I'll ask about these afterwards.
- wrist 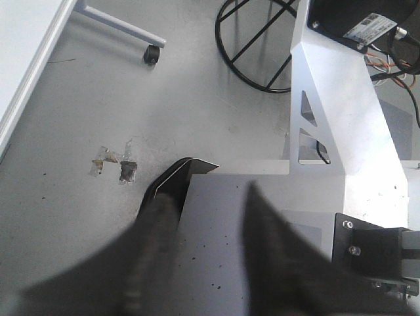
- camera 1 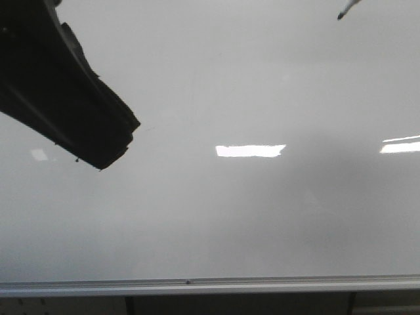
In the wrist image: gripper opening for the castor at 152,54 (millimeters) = 55
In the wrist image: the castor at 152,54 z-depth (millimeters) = 1119
